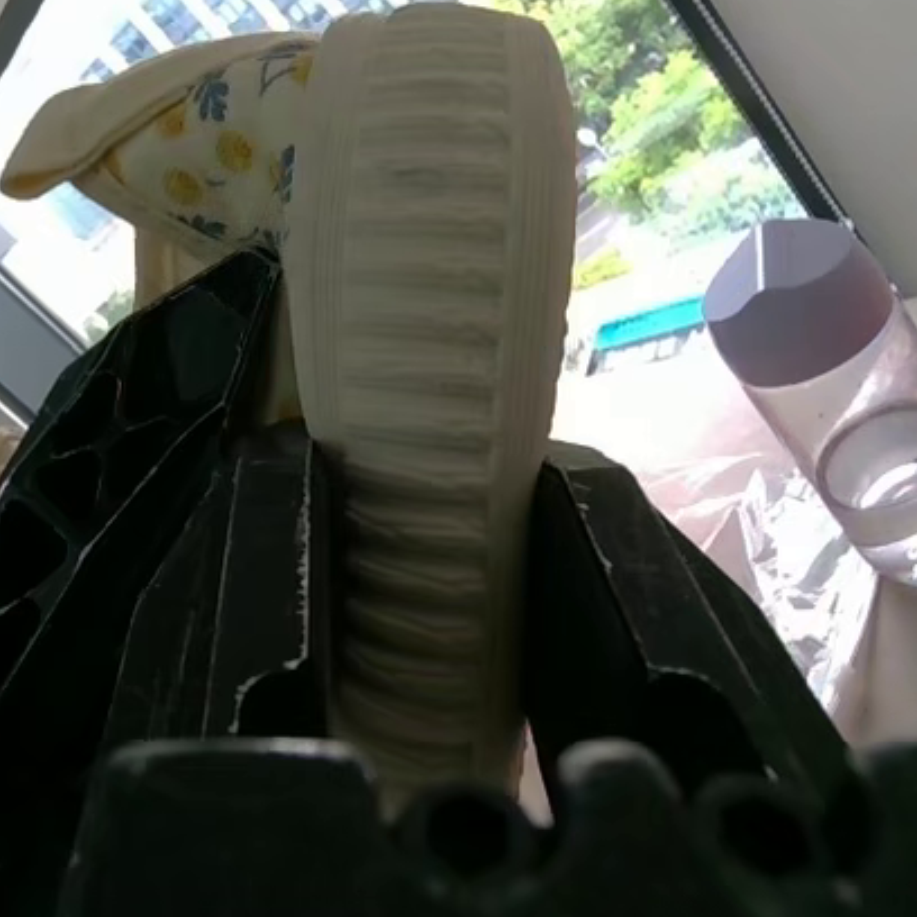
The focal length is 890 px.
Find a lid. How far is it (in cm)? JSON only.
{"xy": [801, 295], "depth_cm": 30.5}
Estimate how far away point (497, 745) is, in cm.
8.7
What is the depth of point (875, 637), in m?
0.355
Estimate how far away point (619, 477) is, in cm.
8.4
